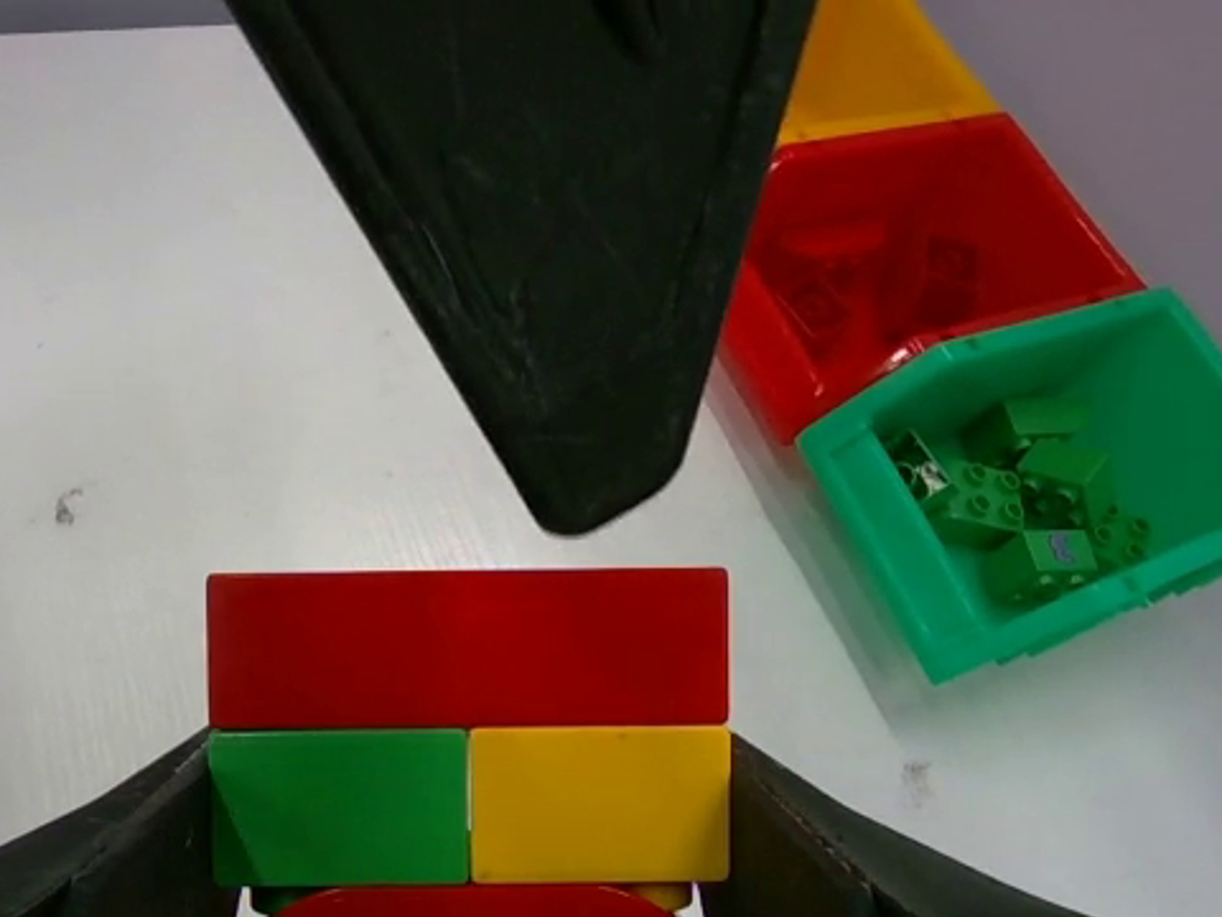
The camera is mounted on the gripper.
(1) Which side of centre, right or left, is the only one the green brick @ column 319, row 808 is present in?
Solution: left
(2) To keep a napkin apart from the yellow bin @ column 879, row 70, which side of the photo, left or right, should it be placed on?
Solution: left
(3) Would a gripper entering from the left border of the photo reach the yellow bin @ column 879, row 70 sooner than one entering from the right border?
Solution: no
